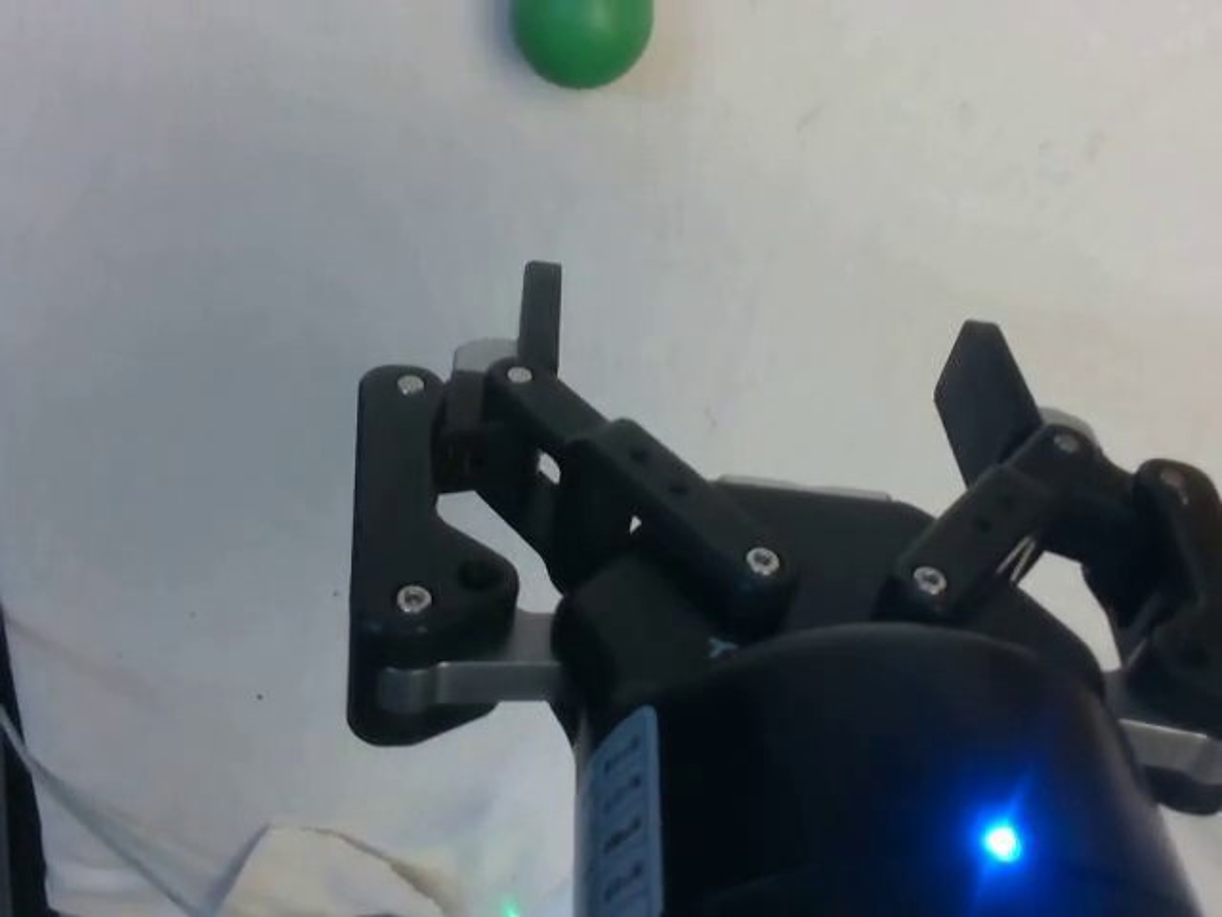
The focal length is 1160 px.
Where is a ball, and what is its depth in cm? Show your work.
Location: (583, 37)
Opposite edges: (514, 44), (646, 44)
Size in the image = 646 − 514 = 132 px
Actual size ≈ 4.0 cm
Distance = focal length × actual size / size in the image = 1160 × 4.0 / 132 = 35.2 cm
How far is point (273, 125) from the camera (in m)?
0.41
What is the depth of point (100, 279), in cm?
44.4
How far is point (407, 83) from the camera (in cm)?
39.5
